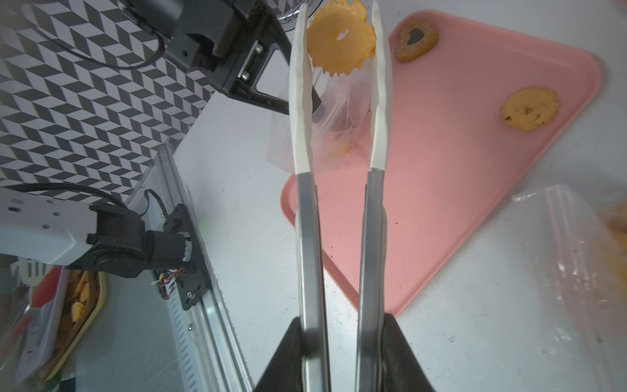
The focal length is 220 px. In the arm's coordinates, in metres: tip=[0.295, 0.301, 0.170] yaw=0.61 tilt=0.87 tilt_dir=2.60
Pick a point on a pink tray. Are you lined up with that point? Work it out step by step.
Pink tray: pixel (475, 189)
Going straight down, the gripper lands at: (396, 302)
Gap right in the picture: about 0.084 m
Gap up in the picture: about 0.100 m
Picture right, in the arm's axes = (cos(yaw), sin(yaw)) = (cos(0.61), sin(0.61)) = (0.820, 0.573)
Picture up, in the arm's axes = (-sin(yaw), cos(yaw)) = (-0.573, 0.820)
Move = gap right * picture right + gap up * picture up = 0.084 * (0.820, 0.573) + 0.100 * (-0.573, 0.820) = (0.012, 0.130) m
Goal = tip + move = (0.295, 0.301) + (0.012, 0.130) = (0.307, 0.431) m
Length of the move = sqrt(0.012^2 + 0.130^2) = 0.131 m
Lined up (within 0.02 m)? 0.131 >= 0.02, so no
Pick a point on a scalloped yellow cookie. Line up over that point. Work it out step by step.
Scalloped yellow cookie: pixel (341, 37)
Going straight down, the gripper lands at: (396, 302)
Gap right in the picture: about 0.012 m, after correcting for the viewing angle (in raw pixels, the point is left of the landing spot)
Gap up in the picture: about 0.124 m
Picture right, in the arm's axes = (cos(yaw), sin(yaw)) = (cos(0.61), sin(0.61)) = (0.820, 0.573)
Picture up, in the arm's axes = (-sin(yaw), cos(yaw)) = (-0.573, 0.820)
Move = gap right * picture right + gap up * picture up = 0.012 * (0.820, 0.573) + 0.124 * (-0.573, 0.820) = (-0.061, 0.109) m
Goal = tip + move = (0.295, 0.301) + (-0.061, 0.109) = (0.234, 0.410) m
Length of the move = sqrt((-0.061)^2 + 0.109^2) = 0.125 m
Lined up before moving (within 0.02 m)? 0.125 >= 0.02, so no
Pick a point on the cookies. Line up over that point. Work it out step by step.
Cookies: pixel (529, 109)
Going straight down, the gripper lands at: (396, 302)
Gap right in the picture: about 0.138 m
Gap up in the picture: about 0.164 m
Picture right, in the arm's axes = (cos(yaw), sin(yaw)) = (cos(0.61), sin(0.61)) = (0.820, 0.573)
Picture up, in the arm's axes = (-sin(yaw), cos(yaw)) = (-0.573, 0.820)
Move = gap right * picture right + gap up * picture up = 0.138 * (0.820, 0.573) + 0.164 * (-0.573, 0.820) = (0.019, 0.214) m
Goal = tip + move = (0.295, 0.301) + (0.019, 0.214) = (0.314, 0.515) m
Length of the move = sqrt(0.019^2 + 0.214^2) = 0.215 m
Lined up before moving (within 0.02 m)? 0.215 >= 0.02, so no
